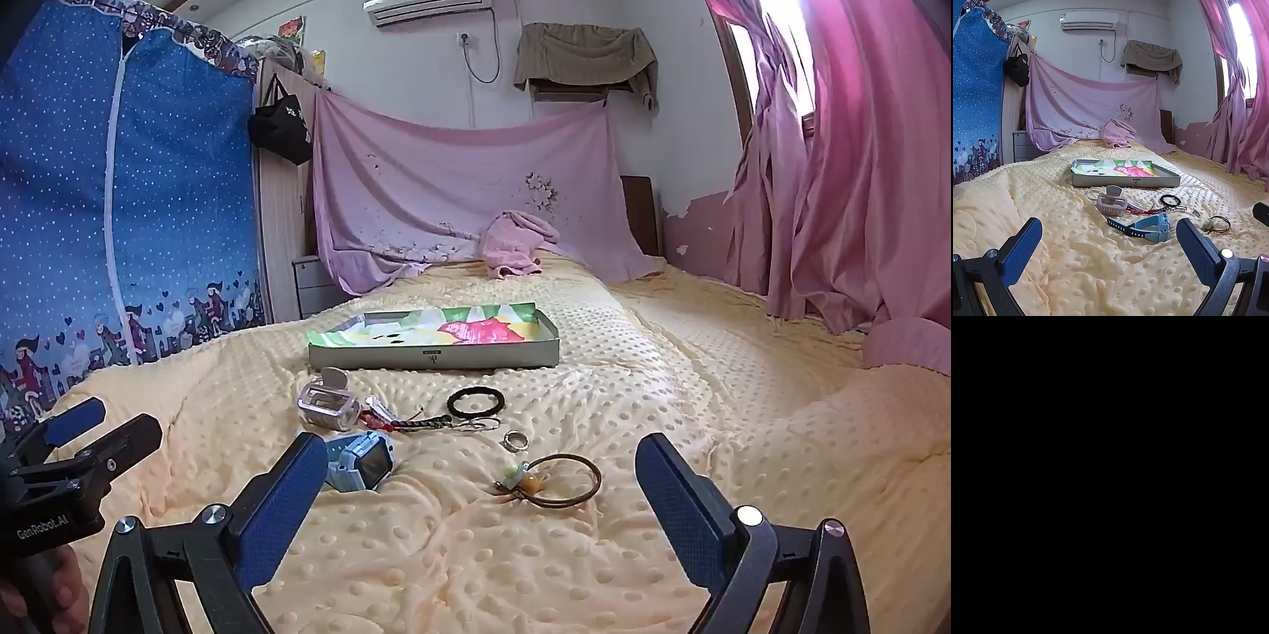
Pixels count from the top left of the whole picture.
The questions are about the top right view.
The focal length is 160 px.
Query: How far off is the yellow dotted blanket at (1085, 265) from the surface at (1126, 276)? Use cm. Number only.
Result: 5.6
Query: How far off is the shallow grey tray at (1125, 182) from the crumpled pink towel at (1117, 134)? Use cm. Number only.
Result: 110.8
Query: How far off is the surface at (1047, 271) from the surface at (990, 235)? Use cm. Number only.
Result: 9.8
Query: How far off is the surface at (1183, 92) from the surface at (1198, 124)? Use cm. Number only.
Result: 54.7
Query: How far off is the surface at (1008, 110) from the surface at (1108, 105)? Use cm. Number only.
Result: 115.7
